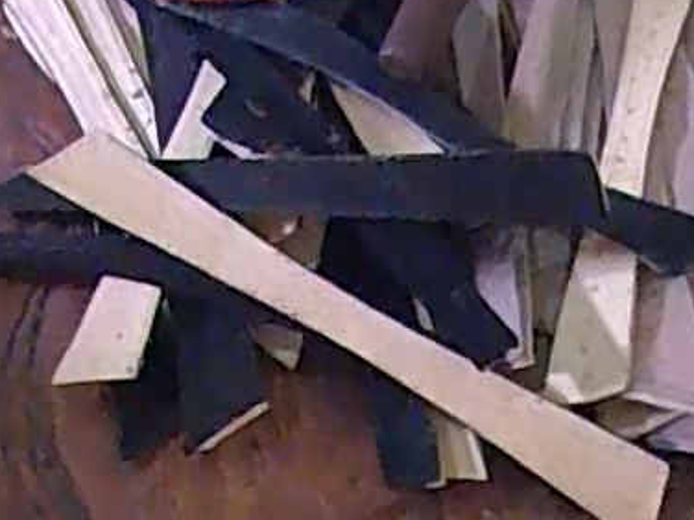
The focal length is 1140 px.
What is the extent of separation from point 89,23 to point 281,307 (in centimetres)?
11.7

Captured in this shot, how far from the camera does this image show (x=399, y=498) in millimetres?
303

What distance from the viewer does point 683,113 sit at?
35.3cm

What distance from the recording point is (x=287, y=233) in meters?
0.311

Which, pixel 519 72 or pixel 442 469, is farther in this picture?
pixel 519 72

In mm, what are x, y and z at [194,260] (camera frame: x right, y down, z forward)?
(-41, 0, 305)

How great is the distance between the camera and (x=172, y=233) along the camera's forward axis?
11.95 inches

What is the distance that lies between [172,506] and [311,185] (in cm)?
9.4

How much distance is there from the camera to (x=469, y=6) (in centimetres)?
35.1

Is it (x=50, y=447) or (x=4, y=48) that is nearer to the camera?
(x=50, y=447)

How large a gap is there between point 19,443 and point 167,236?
71mm

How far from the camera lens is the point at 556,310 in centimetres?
32.2

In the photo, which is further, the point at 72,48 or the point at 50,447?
the point at 72,48

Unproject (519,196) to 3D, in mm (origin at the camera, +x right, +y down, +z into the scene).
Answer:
(45, -17, 299)

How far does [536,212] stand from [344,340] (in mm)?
61

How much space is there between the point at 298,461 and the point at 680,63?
6.97 inches

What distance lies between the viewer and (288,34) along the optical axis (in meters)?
0.340

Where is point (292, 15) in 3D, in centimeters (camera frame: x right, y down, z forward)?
(-1.7, -7.4, 34.3)

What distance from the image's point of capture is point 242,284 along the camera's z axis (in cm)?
30.5

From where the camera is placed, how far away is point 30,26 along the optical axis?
0.366m

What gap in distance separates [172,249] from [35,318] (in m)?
0.050
